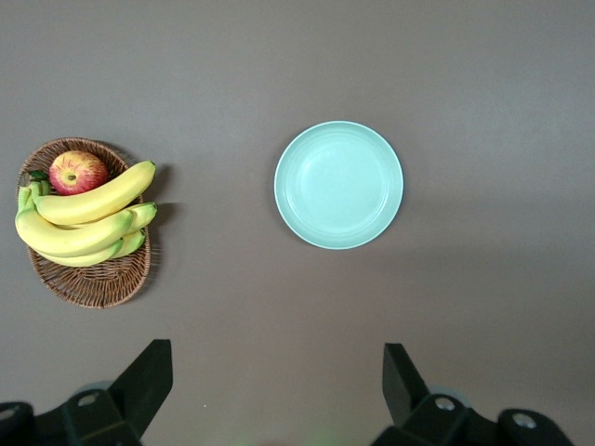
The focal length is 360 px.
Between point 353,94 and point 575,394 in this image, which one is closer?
point 353,94

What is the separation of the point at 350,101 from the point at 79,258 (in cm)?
47.1

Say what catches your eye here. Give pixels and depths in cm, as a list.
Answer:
- pale green plate (338,183): 57.9 cm
- wicker basket (93,280): 61.8 cm

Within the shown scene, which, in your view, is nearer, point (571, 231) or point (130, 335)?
point (571, 231)

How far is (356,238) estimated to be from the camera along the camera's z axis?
58.0 centimetres

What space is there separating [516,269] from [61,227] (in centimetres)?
71.8

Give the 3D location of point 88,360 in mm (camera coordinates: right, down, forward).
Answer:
(-391, 247, 659)

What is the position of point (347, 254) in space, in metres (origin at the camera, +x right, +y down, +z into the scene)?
(0.078, 0.045, 0.604)

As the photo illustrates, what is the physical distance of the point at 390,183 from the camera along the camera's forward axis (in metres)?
0.568

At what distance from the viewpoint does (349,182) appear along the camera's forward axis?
578mm

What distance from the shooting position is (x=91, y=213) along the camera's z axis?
515 millimetres

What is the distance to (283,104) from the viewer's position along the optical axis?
1.847 feet

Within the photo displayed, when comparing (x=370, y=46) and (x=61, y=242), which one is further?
(x=370, y=46)

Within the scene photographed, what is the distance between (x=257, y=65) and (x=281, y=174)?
170 millimetres

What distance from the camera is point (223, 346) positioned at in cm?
64.3

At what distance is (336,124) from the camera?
1.775 ft

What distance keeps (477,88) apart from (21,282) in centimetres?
83.1

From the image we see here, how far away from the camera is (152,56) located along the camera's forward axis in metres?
0.554
